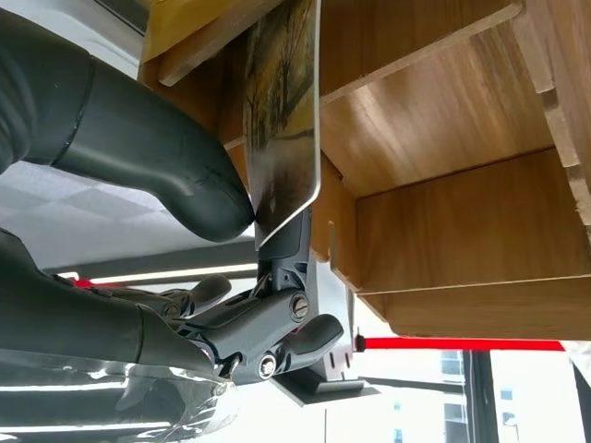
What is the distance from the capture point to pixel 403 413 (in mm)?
3618

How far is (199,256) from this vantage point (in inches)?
153.04

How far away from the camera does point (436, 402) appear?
11.406ft

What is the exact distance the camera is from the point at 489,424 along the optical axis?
3.095 meters

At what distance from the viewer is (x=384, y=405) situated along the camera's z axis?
372.7 centimetres

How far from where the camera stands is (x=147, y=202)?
269.1 centimetres

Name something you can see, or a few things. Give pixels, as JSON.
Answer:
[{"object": "box", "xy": [468, 194]}, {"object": "picture-printed key card", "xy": [284, 121]}]

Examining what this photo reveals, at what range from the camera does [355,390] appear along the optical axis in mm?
1334
